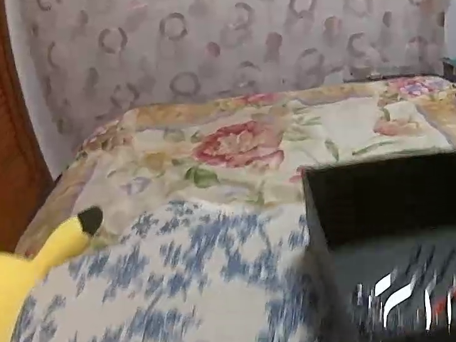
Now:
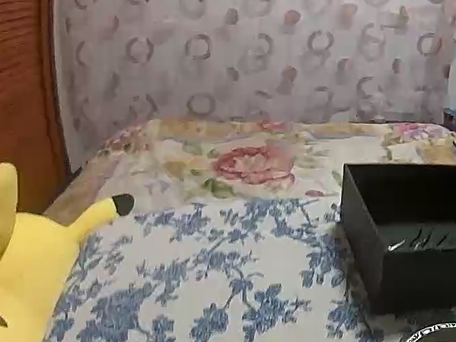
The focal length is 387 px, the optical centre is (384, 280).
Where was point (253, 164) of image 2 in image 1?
[239, 143]
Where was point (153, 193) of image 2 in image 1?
[132, 194]
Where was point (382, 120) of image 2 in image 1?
[378, 76]
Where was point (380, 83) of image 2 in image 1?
[372, 39]
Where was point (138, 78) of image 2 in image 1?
[116, 68]
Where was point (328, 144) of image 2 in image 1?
[319, 110]
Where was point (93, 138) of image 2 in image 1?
[78, 137]
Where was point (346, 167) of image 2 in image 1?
[304, 176]
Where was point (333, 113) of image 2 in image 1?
[326, 75]
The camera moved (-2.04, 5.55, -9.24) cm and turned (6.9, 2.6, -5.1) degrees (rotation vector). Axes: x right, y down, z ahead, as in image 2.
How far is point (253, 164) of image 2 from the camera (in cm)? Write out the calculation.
Match in image 1: (239, 143)
Lens distortion: too large to triangulate
Depth by eye: about 106.3 cm
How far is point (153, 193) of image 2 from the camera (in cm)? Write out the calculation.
Match in image 1: (132, 194)
Lens distortion: too large to triangulate
Depth by eye: about 83.7 cm
